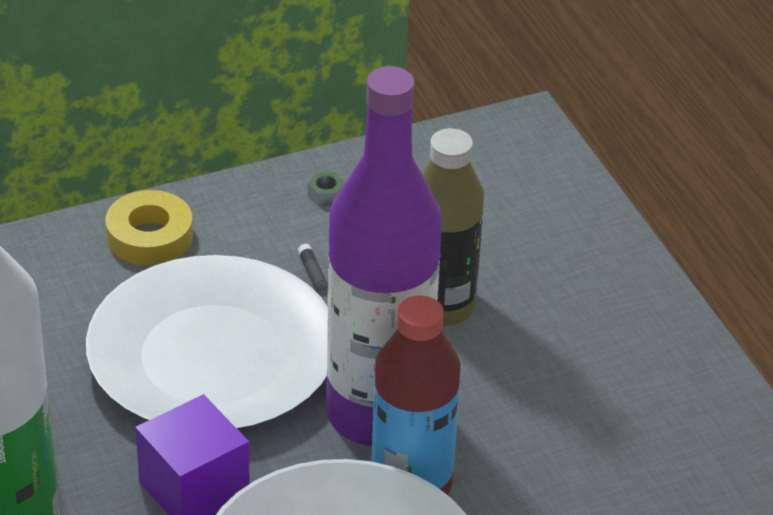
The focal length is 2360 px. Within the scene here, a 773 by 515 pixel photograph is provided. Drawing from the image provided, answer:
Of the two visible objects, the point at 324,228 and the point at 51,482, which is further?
the point at 324,228

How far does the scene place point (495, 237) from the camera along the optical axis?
1855 mm

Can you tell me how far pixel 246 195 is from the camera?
6.181ft

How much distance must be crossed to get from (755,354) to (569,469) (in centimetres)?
131.3

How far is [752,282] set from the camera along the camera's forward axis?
119.75 inches

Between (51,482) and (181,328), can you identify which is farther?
(181,328)

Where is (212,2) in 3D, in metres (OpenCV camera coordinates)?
(-0.162, -0.238, 2.197)

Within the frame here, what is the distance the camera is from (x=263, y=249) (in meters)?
1.837

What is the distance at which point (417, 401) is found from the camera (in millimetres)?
1568

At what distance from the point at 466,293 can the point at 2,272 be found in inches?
17.79

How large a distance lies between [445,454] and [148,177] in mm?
770

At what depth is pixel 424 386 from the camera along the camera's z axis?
156.3 centimetres

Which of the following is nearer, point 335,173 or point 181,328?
point 181,328

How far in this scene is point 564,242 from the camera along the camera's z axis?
1853 mm

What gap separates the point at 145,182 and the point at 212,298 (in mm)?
542

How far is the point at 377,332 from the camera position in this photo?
1609 millimetres

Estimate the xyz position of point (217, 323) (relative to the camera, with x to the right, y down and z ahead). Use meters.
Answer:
(-0.127, 0.050, 1.768)

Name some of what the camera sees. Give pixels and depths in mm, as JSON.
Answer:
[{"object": "block", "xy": [192, 459], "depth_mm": 1595}]
